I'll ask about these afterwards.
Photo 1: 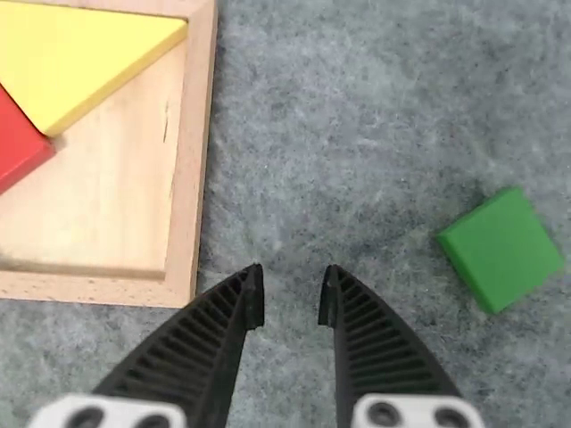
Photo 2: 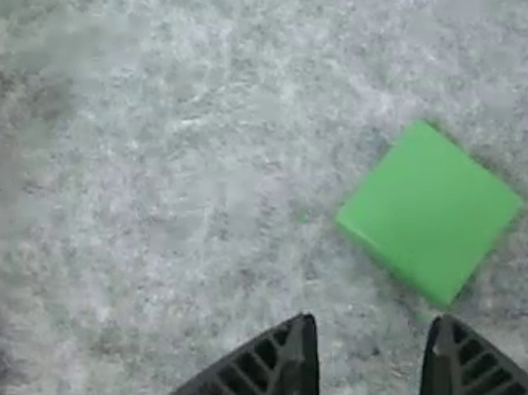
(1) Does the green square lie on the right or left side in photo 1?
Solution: right
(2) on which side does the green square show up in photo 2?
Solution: right
